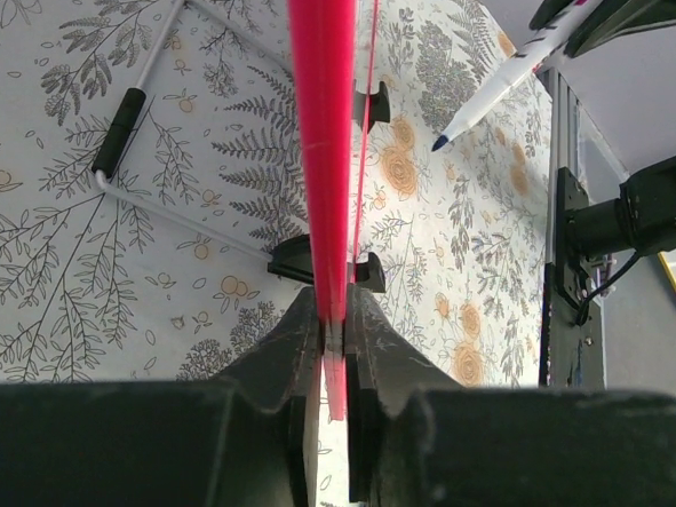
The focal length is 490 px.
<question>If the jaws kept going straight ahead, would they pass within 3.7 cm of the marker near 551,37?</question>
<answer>No.</answer>
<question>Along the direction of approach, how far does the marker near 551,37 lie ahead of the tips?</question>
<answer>8.5 cm.</answer>
